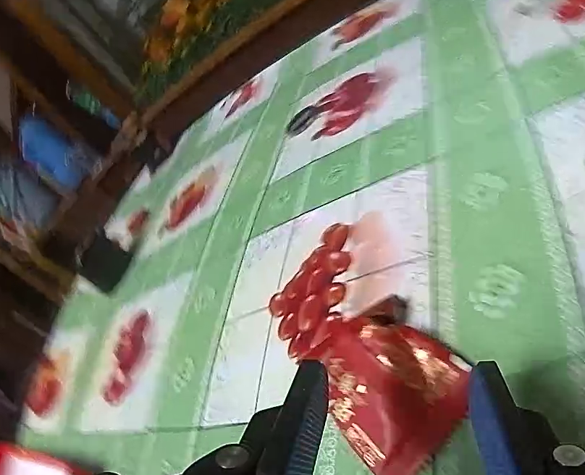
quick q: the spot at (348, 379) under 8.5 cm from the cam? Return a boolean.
false

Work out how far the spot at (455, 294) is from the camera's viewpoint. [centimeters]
In this image, the depth of the spot at (455, 294) is roughly 17.2 cm.

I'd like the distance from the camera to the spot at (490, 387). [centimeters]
The distance between the lens and the spot at (490, 387) is 9.4 cm.

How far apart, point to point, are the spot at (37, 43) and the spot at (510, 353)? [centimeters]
Straight-line distance, the spot at (37, 43) to the spot at (510, 353): 191.6 cm.

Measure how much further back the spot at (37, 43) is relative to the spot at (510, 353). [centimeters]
Taking the spot at (510, 353) as the reference, the spot at (37, 43) is farther away by 131.4 cm.

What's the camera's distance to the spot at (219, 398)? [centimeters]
Measured from the camera, the spot at (219, 398) is 23.5 cm away.

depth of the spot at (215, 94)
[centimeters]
In camera coordinates, the spot at (215, 94) has a depth of 137.0 cm.

